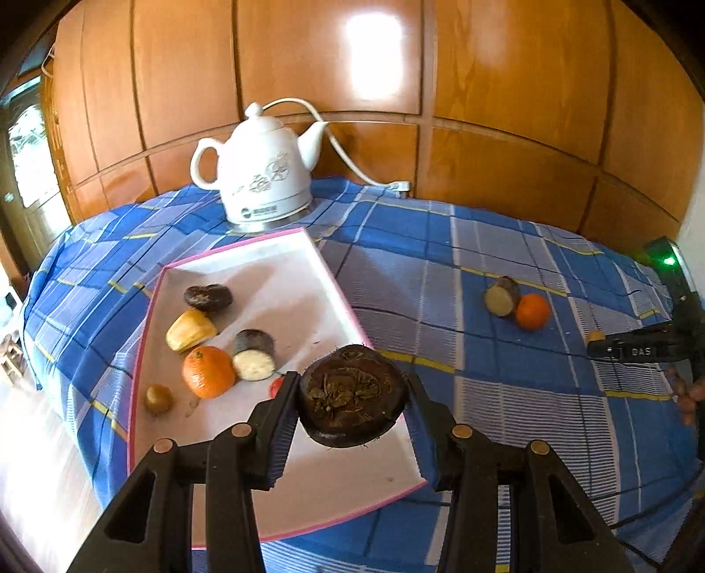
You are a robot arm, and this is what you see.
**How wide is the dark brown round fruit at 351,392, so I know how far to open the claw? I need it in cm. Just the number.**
4.4

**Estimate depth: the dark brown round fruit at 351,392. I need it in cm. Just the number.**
9.8

